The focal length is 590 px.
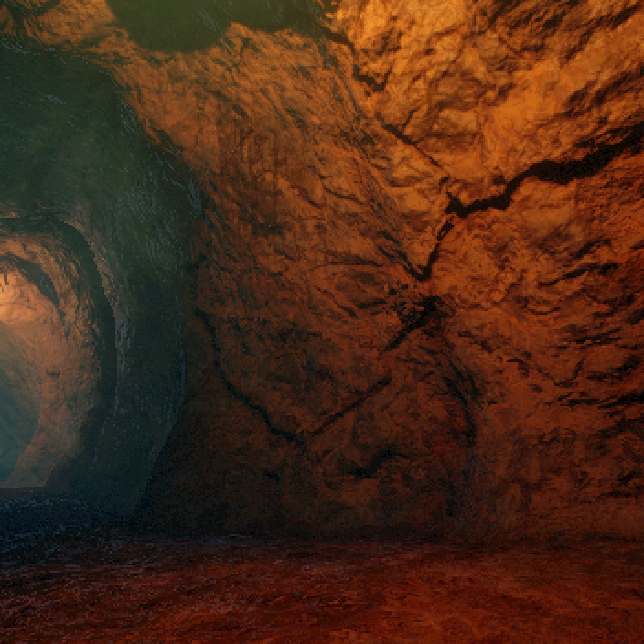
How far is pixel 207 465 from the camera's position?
5507 mm

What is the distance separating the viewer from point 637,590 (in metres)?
2.47

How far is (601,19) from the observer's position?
3.67 metres

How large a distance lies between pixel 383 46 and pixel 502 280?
1.70 metres

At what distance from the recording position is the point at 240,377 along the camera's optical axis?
603 centimetres

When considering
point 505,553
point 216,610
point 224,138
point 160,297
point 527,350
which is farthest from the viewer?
point 160,297

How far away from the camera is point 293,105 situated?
5.20 meters

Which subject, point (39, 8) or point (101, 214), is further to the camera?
point (101, 214)

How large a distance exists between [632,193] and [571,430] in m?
1.37

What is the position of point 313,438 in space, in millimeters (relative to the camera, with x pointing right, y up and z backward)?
(-99, -1061, -5227)

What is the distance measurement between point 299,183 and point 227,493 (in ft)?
9.46

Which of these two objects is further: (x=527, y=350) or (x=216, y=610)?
(x=527, y=350)

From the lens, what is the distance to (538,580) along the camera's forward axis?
2.68m

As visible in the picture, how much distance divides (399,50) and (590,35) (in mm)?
1094

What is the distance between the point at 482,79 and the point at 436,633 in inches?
130

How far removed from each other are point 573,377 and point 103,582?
313 cm

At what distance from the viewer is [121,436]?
8.37 meters

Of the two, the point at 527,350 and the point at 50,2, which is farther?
the point at 50,2

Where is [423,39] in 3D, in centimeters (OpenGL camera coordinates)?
(59, 178, -425)

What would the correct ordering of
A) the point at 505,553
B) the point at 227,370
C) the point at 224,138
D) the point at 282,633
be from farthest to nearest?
1. the point at 227,370
2. the point at 224,138
3. the point at 505,553
4. the point at 282,633

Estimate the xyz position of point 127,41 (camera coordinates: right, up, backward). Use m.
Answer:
(-1.76, 2.45, -5.35)

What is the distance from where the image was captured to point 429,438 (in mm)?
4788

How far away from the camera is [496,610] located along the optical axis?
7.76ft
